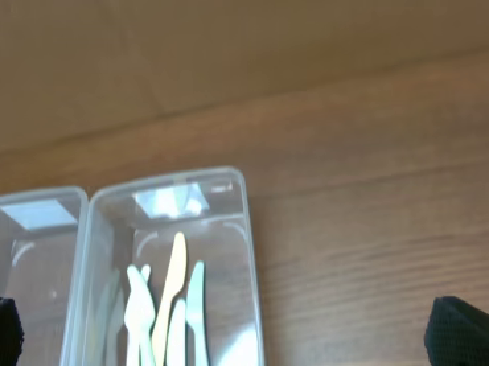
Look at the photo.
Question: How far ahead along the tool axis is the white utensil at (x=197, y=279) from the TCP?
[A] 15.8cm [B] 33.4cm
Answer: [B] 33.4cm

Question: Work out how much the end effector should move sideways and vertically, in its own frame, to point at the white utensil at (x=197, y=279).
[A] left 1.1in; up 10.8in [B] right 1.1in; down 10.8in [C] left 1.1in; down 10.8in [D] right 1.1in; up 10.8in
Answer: [C] left 1.1in; down 10.8in

